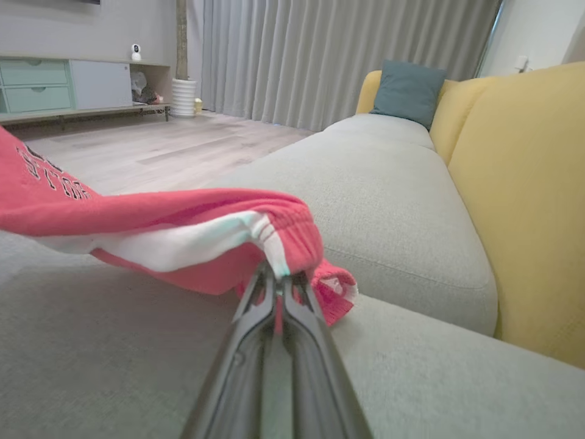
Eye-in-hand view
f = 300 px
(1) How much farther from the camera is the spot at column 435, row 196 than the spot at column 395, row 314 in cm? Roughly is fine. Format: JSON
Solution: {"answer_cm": 42}
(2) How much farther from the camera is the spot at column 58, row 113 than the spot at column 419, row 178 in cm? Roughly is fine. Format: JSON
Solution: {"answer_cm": 117}
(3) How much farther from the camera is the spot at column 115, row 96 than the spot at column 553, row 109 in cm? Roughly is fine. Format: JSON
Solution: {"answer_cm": 180}
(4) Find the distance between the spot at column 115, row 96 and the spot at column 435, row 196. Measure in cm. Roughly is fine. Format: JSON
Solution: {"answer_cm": 254}
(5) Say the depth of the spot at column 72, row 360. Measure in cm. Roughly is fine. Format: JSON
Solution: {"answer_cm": 17}
